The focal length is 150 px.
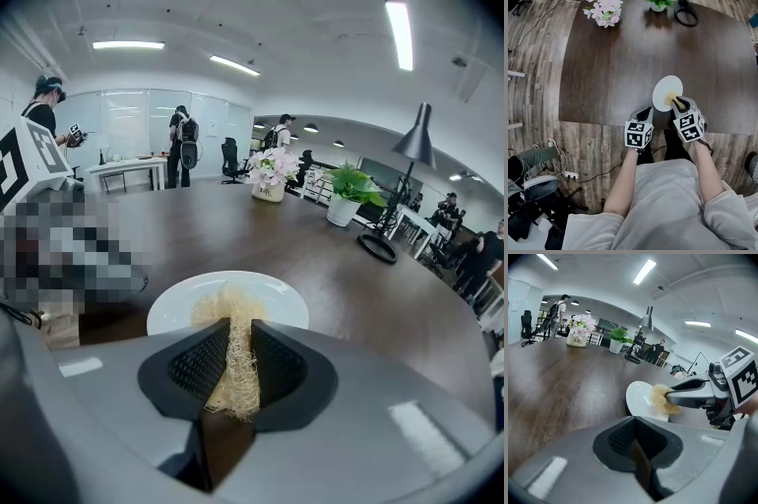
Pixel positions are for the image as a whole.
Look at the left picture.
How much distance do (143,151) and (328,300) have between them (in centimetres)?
431.2

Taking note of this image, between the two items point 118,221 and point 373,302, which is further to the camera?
point 118,221

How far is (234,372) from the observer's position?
9.5cm

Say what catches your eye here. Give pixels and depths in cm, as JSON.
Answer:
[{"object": "scrubber", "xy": [232, 339], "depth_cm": 10.1}, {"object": "plate", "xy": [173, 305], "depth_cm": 14.7}]

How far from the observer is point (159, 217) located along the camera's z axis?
314 millimetres

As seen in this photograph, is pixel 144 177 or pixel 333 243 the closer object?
pixel 333 243

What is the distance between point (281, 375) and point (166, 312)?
12.6 centimetres

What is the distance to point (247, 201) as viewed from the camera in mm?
493

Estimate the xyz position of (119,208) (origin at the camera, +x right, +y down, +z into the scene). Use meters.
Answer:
(-0.368, -0.122, 0.319)

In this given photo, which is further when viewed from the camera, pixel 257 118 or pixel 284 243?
pixel 257 118

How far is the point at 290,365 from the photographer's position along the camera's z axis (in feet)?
0.216

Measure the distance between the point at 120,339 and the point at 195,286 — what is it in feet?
0.338

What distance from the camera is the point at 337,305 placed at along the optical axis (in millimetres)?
200

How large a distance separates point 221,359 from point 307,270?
0.205m

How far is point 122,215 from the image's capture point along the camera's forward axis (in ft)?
0.948

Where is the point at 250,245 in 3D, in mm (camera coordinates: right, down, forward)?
(-3, -12, 283)

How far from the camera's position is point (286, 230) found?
36.6 centimetres

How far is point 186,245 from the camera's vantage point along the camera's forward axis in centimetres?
24.9
